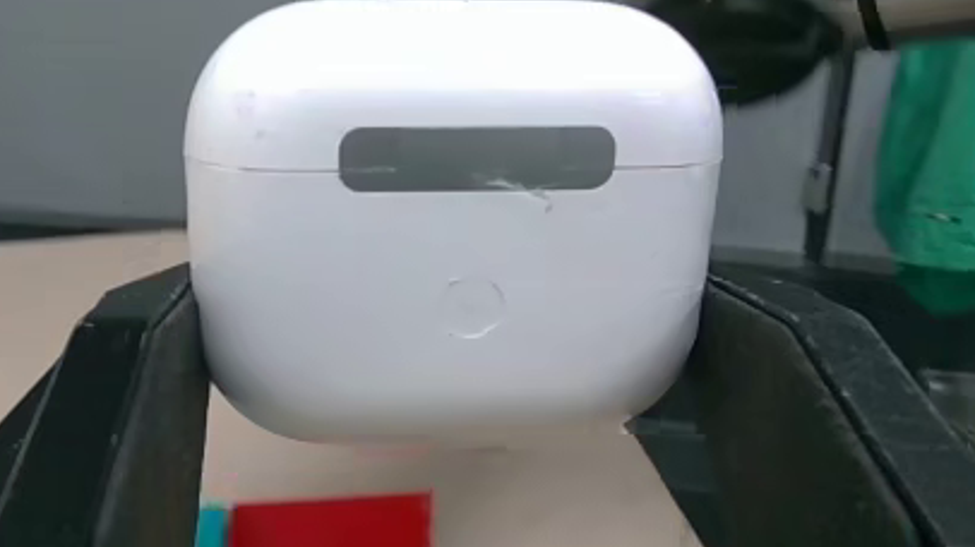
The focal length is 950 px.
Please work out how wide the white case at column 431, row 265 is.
about 1.9 in
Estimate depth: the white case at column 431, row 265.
about 3.4 in
